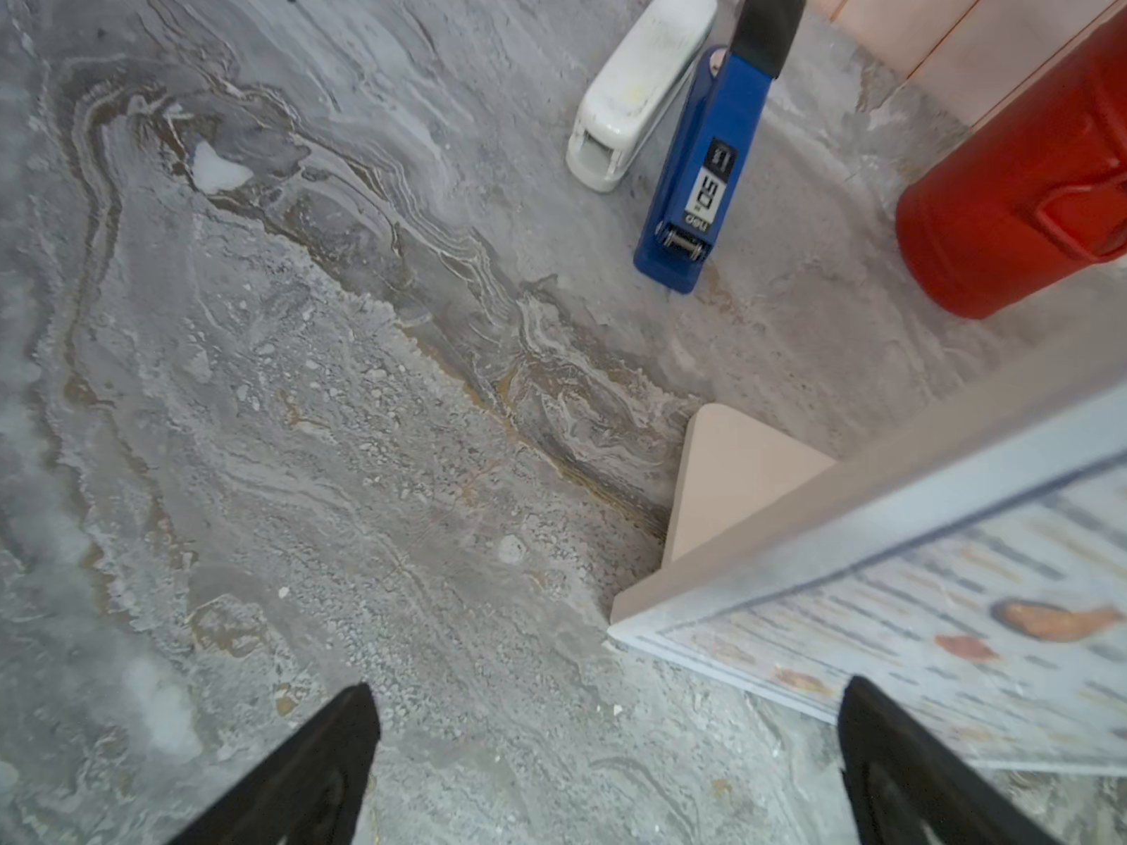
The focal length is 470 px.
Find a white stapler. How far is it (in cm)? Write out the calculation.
Position in the image: (635, 94)
Edge pixels: (606, 62), (669, 105)
Size in pixels = √((669 − 606)² + (105 − 62)²) = 76 px
Actual size ≈ 3.1 cm
Depth = focal length × actual size / size in pixels = 470 × 3.1 / 76 = 19.2 cm
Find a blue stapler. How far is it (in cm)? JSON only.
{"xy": [704, 174], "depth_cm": 20.1}
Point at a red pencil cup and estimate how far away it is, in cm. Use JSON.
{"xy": [1053, 190], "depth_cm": 21.0}
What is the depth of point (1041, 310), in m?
0.308
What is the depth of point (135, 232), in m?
0.171
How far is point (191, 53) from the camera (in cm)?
19.1
